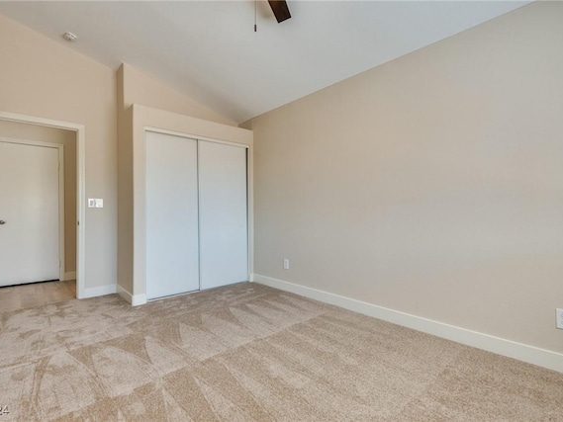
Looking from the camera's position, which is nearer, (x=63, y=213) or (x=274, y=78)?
(x=274, y=78)

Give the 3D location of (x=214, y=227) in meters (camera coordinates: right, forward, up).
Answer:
(-0.90, 3.74, -0.22)

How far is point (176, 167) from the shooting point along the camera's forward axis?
3.39 metres

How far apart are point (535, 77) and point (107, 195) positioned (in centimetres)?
421

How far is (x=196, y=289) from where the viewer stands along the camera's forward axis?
141 inches

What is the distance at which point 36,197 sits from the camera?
13.0 ft

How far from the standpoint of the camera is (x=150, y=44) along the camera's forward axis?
2.91 m

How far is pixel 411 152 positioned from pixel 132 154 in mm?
2844

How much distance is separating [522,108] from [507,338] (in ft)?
5.32

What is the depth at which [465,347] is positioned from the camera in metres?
2.22

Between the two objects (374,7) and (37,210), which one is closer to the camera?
(374,7)

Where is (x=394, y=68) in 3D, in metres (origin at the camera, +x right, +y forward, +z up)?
(1.02, 2.65, 1.30)

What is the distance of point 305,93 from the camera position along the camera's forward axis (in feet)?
11.0

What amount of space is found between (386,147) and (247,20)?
168 cm

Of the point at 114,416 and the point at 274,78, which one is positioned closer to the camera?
the point at 114,416

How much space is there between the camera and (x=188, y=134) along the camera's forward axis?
344cm

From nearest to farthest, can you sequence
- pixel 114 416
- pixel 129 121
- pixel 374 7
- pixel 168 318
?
pixel 114 416 < pixel 374 7 < pixel 168 318 < pixel 129 121

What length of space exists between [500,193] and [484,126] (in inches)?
20.2

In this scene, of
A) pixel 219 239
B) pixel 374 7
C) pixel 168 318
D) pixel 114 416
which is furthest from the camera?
pixel 219 239

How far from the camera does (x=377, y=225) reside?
9.14 feet

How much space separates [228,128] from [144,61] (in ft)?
3.99

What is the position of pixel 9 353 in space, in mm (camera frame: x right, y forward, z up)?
(-1955, 1951, -1022)

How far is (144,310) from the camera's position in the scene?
2.86m
